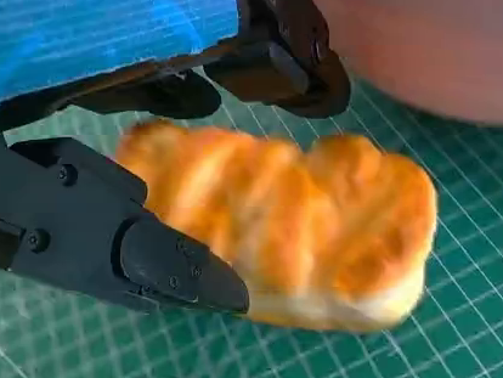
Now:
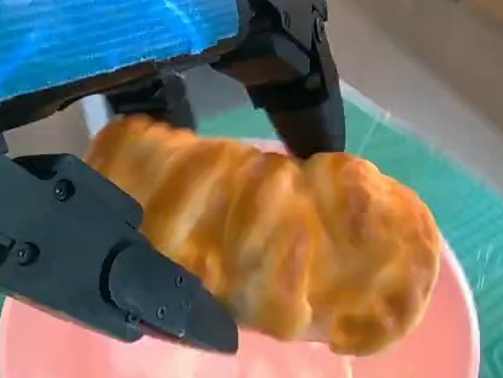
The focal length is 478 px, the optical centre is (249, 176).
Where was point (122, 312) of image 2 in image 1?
on the gripper
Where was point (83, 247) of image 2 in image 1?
on the gripper
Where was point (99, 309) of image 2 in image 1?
on the gripper
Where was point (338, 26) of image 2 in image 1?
out of view
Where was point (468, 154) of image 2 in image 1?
out of view
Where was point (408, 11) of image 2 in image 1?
out of view
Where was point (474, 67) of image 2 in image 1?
out of view
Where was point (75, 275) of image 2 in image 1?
on the gripper
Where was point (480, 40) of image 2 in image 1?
out of view
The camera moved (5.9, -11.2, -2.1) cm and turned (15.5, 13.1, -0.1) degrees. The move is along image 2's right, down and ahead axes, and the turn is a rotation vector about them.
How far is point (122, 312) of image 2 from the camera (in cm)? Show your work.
In image 1: it moves with the camera, so can't triangulate
Estimated depth ≈ 9.2 cm
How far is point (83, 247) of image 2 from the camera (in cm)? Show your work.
In image 1: it moves with the camera, so can't triangulate
Estimated depth ≈ 8.5 cm
